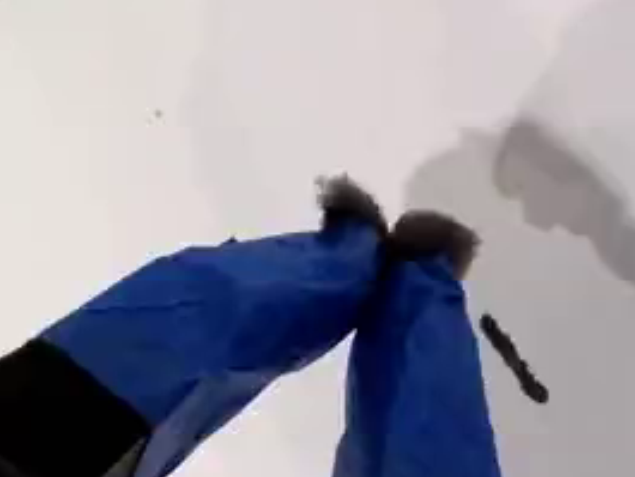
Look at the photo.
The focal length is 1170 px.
Input: Along the viewing direction, how far away is the spot at [173, 233]?
Output: 243 millimeters from the camera.
Input: What's the z-distance of the spot at [573, 176] from the camera?
Output: It's about 180 millimeters away.
Input: Please determine how far apart the spot at [437, 27] and the spot at [557, 430] are.
Output: Close to 68 millimeters.
Input: Depth of the spot at [552, 34] from the viewer?
Output: That's 181 millimeters.
